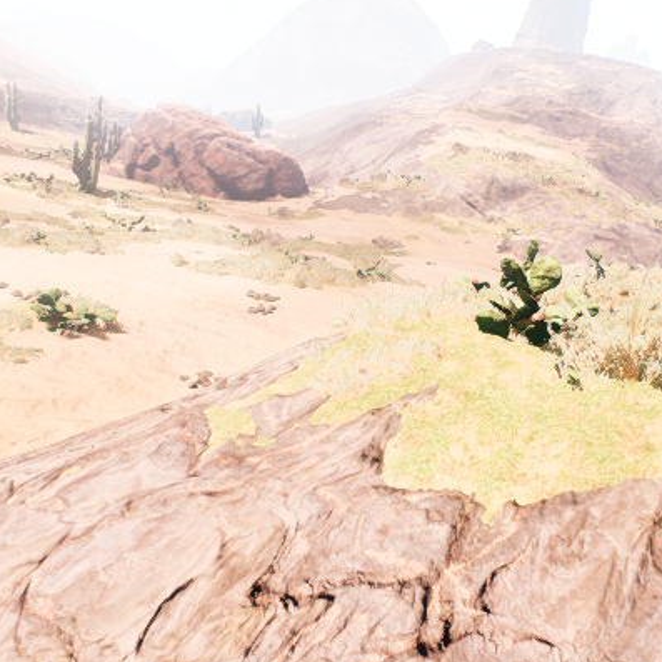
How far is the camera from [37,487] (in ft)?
8.43

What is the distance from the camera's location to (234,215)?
25859mm

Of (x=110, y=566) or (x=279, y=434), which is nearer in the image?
(x=110, y=566)

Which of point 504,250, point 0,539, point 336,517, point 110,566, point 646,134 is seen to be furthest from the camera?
point 646,134

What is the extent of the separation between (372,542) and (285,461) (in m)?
0.59

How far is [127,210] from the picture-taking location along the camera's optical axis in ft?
71.5

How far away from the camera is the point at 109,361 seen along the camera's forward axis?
8.44 meters

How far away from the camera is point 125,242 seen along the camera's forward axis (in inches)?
650

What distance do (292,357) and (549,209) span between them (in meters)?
33.7

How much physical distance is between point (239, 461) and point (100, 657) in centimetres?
75

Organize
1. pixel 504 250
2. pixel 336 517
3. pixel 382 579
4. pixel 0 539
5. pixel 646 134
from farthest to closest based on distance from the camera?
pixel 646 134 > pixel 504 250 > pixel 0 539 > pixel 336 517 > pixel 382 579

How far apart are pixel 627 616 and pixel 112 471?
6.75ft

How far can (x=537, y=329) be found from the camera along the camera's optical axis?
7.43ft

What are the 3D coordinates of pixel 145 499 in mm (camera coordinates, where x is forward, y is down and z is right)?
(2228, 644, -691)

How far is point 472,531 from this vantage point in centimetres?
153

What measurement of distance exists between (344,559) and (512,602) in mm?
516

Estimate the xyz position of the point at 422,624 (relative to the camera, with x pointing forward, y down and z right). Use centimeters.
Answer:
(142, 77, 25)

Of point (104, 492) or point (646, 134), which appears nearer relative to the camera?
point (104, 492)

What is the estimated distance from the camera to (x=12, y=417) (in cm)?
655

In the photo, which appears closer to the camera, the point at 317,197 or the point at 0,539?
the point at 0,539

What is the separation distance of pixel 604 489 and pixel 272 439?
1337 mm

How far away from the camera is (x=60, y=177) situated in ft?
92.6

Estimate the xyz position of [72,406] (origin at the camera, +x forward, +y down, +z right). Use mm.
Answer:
(6961, 871, -3001)
